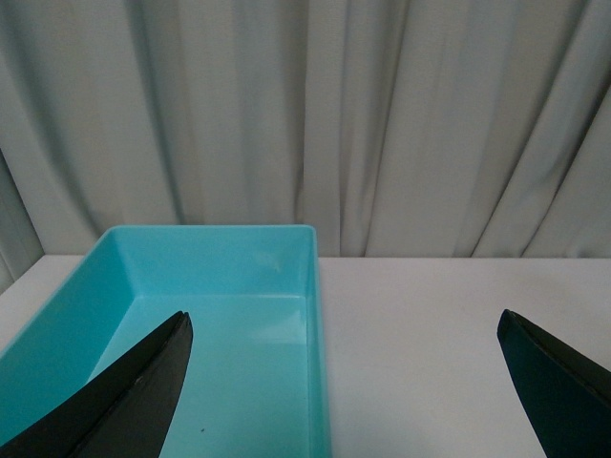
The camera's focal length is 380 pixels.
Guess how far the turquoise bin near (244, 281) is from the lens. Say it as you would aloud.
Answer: Forty-eight centimetres
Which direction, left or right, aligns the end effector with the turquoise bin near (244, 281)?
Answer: Left
